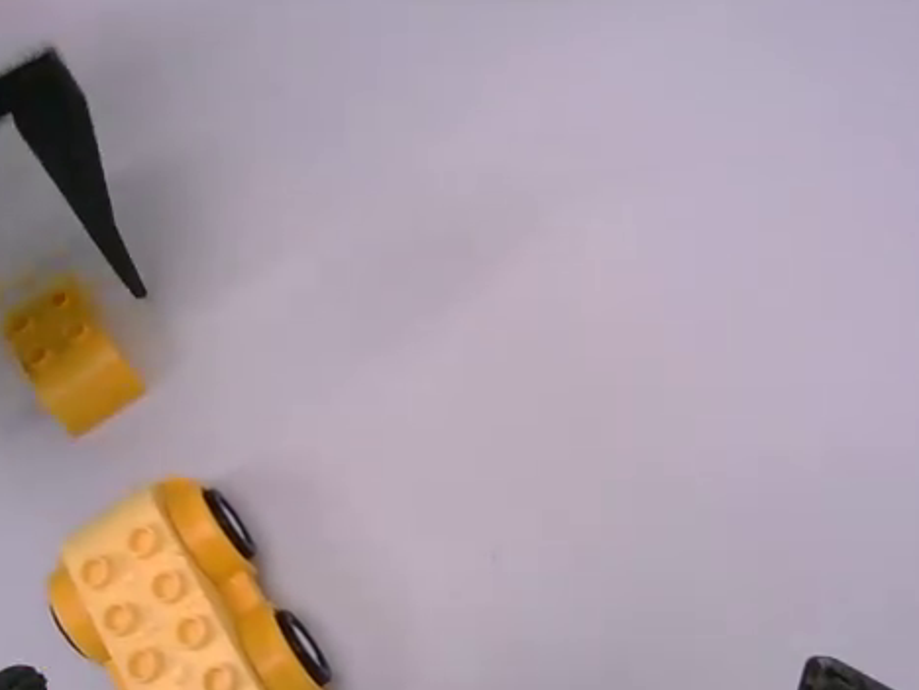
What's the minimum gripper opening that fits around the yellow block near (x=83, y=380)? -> Approximately 1.2 inches.
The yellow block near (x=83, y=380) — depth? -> It's roughly 10.7 inches from the lens.
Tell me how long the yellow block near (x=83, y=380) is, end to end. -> I'd put the yellow block near (x=83, y=380) at 2.0 inches.
